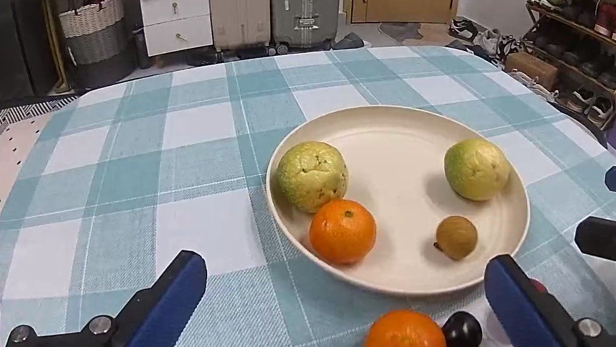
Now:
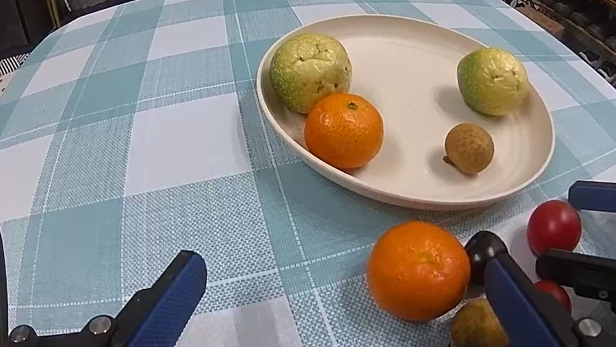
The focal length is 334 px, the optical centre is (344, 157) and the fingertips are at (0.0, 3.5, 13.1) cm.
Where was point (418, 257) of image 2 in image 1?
[401, 340]
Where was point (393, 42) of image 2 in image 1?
[387, 131]
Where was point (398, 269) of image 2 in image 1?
out of view
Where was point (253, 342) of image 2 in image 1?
out of view
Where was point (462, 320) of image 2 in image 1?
out of view
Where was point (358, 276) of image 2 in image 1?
out of view
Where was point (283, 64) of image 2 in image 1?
[289, 174]
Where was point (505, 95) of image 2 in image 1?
[486, 186]
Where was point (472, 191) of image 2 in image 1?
[454, 279]
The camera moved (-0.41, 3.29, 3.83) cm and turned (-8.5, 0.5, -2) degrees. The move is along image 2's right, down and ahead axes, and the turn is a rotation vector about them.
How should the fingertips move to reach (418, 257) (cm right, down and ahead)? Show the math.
Match in image 1: (401, 340)
Lens distortion: too large to triangulate
Estimated depth ≈ 13.0 cm
Right of the camera ≈ 3.0 cm
Down from the camera ≈ 4.1 cm
From the fingertips = (right, down, depth) - fingertips = (3.0, 4.1, 13.0) - (0.0, 3.5, 13.1) = (3.0, 0.6, -0.1) cm
Would the fingertips close on that exact spot? maybe
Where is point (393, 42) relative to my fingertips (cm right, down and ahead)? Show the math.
Match in image 1: (387, 131)
Lens distortion: too large to triangulate
Estimated depth ≈ 31.4 cm
Right of the camera ≈ 4.9 cm
Down from the camera ≈ -11.3 cm
From the fingertips = (right, down, depth) - fingertips = (4.9, -11.3, 31.4) - (0.0, 3.5, 13.1) = (4.9, -14.8, 18.3) cm
Would the fingertips close on that exact spot? no
